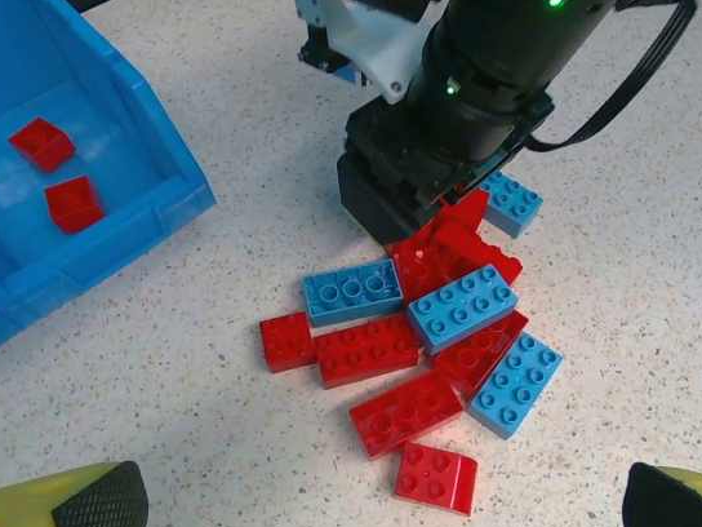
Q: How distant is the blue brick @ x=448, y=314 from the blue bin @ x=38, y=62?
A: 41.2 cm
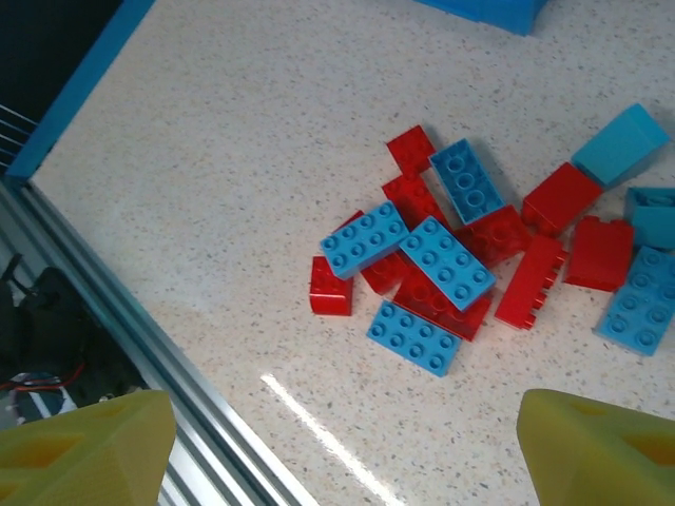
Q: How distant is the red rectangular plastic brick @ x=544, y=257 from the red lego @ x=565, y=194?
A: 4.6 cm
